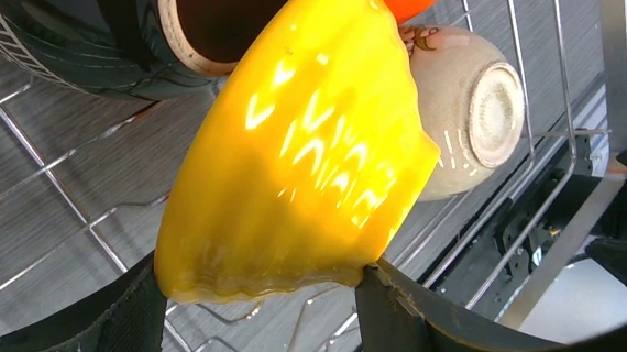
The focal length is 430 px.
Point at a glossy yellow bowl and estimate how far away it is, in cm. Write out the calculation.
Location: (310, 161)
Edges: (225, 302), (394, 20)
Span in pixels = sqrt((394 - 225)^2 + (302 - 20)^2) = 329 px
True span ≈ 9.3 cm
Depth = focal length * true span / span in pixels = 430 * 9.3 / 329 = 12.2 cm
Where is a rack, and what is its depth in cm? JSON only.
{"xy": [44, 207], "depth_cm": 20.3}
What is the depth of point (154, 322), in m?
0.122
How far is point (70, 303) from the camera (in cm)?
21.7
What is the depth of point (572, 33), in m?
0.466
